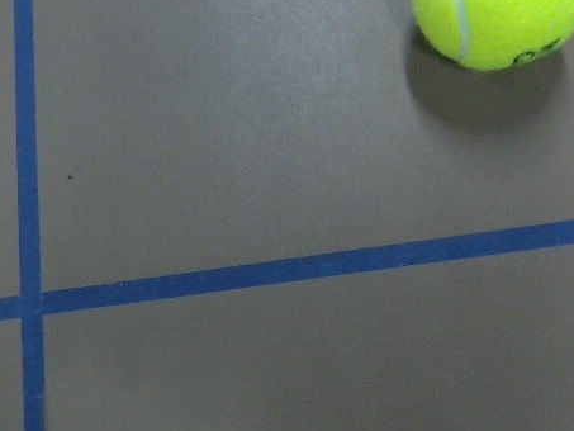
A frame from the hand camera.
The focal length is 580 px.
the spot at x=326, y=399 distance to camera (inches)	9.7
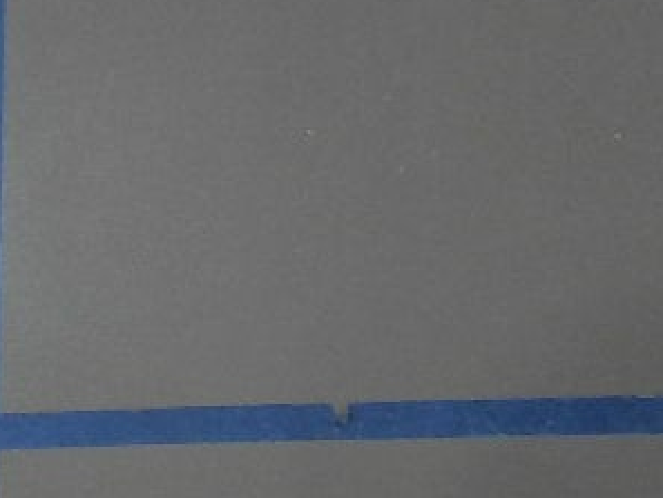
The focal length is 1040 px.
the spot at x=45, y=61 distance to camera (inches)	12.3
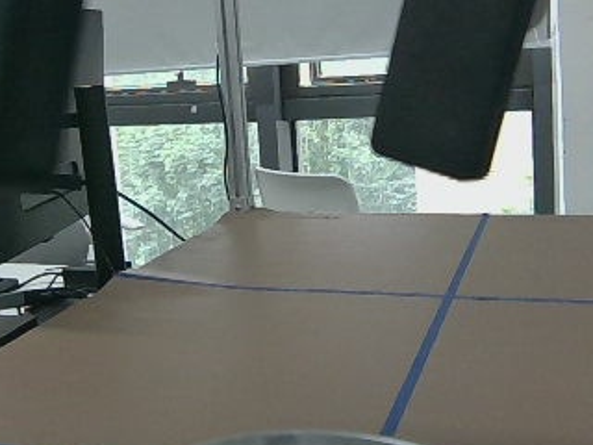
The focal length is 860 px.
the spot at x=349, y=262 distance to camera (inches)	41.5
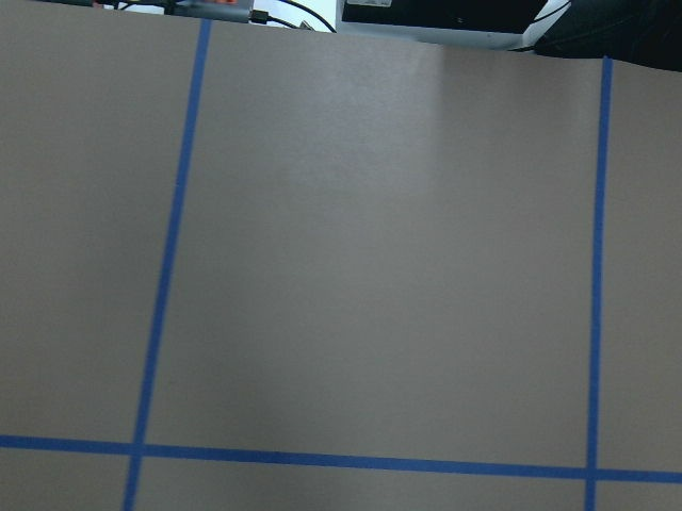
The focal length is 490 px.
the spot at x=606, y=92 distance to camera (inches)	19.0
